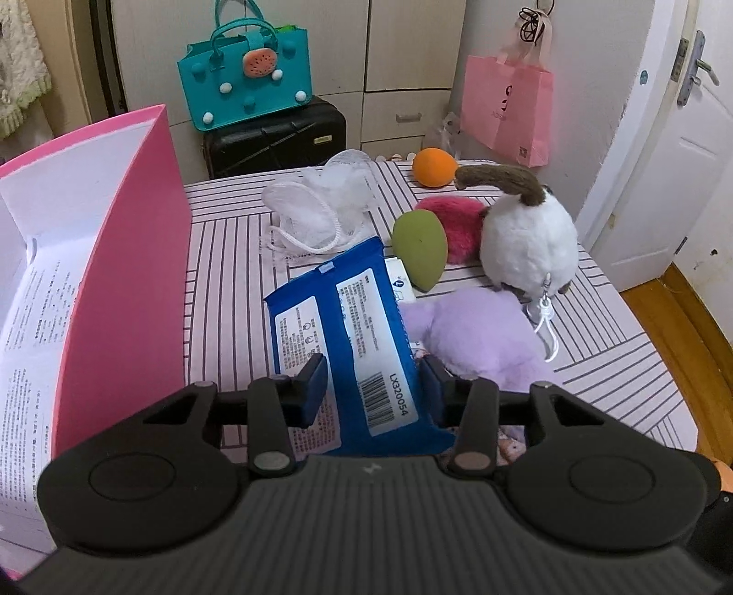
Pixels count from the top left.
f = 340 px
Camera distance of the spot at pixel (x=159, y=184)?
roughly 0.182 metres
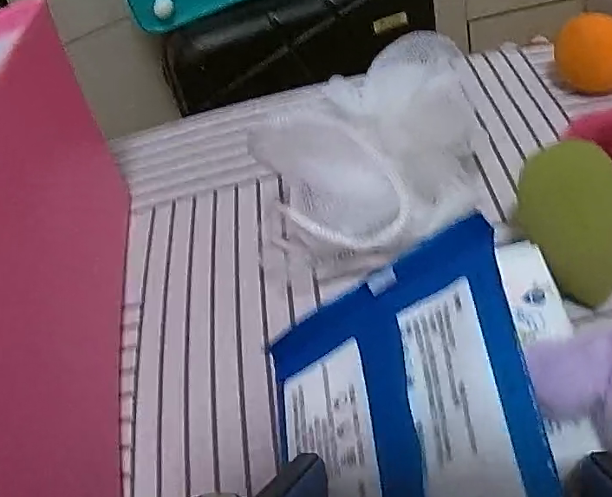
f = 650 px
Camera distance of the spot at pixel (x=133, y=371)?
roughly 0.232 metres
